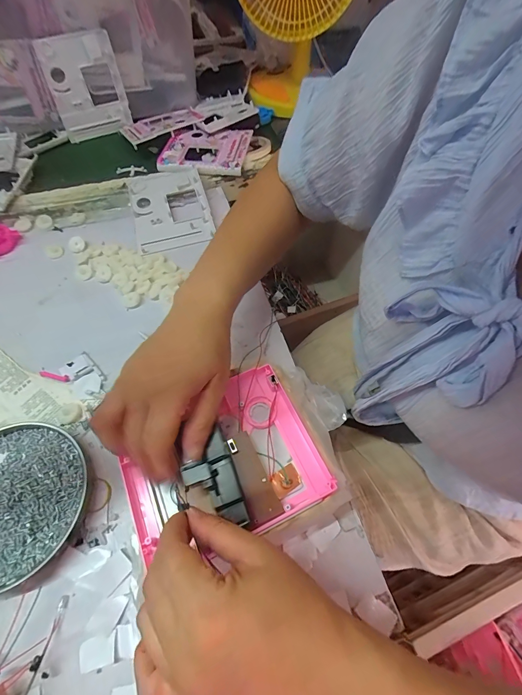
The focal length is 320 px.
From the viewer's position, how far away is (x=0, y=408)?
34.8 cm

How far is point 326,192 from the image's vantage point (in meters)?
0.312

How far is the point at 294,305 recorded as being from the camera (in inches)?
33.72

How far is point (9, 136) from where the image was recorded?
23.14 inches

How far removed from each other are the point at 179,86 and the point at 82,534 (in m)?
0.780

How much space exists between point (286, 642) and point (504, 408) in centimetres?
18.5

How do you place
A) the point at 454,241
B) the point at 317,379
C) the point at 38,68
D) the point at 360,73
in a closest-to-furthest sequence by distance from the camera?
the point at 454,241, the point at 360,73, the point at 317,379, the point at 38,68

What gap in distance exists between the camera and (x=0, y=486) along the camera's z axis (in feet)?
0.970

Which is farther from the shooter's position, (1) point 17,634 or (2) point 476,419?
(1) point 17,634

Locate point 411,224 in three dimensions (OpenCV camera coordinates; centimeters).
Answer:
(11.7, -9.5, 25.0)

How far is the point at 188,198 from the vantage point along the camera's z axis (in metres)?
0.522

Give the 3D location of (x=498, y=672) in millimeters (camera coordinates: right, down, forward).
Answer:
(317, 435, 431)

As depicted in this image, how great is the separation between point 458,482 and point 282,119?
713mm

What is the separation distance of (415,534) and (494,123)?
1.225 ft

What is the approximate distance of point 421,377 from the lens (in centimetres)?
25.1

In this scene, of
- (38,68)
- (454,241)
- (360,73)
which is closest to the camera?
(454,241)

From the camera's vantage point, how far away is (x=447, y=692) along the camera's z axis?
15.8 centimetres

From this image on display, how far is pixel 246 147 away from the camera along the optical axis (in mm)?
554

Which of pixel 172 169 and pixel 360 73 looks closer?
pixel 360 73

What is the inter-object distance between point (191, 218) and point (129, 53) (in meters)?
0.339

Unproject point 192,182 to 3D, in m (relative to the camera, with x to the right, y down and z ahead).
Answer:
(-0.110, -0.264, 0.516)

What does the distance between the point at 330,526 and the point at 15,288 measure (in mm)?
481

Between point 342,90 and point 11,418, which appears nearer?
point 342,90
